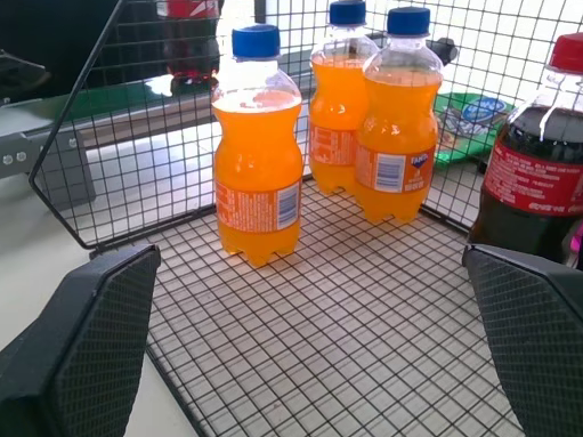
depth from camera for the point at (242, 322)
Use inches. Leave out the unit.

11.1

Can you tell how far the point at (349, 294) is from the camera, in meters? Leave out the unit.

0.306

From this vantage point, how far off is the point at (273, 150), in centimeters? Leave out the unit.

28.6

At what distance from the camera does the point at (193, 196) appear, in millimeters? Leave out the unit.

412

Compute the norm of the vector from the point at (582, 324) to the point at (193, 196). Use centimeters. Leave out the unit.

37.1

